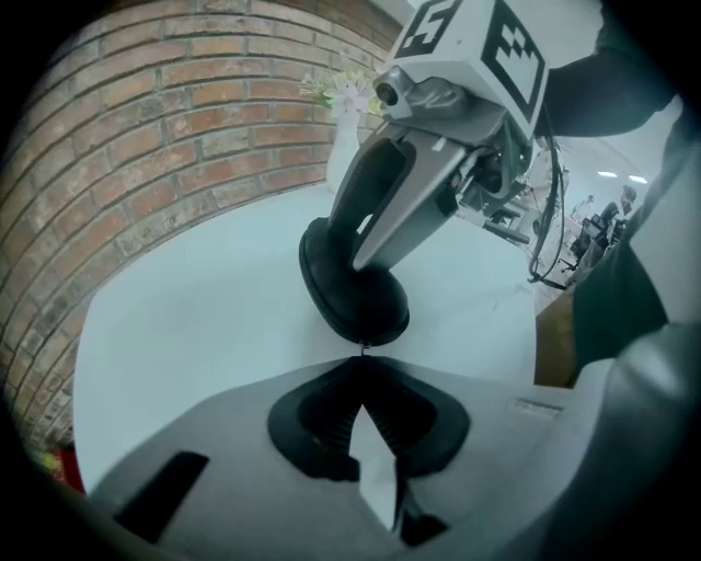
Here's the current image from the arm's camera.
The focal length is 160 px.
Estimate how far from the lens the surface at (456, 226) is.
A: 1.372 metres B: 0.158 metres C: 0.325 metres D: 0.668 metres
C
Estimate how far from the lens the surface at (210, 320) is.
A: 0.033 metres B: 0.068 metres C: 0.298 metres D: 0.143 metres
D
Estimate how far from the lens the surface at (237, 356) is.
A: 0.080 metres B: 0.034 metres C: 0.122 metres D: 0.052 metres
C
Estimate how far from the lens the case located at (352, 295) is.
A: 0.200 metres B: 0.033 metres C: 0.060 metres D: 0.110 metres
D
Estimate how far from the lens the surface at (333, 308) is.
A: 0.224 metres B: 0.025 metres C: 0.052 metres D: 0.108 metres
D
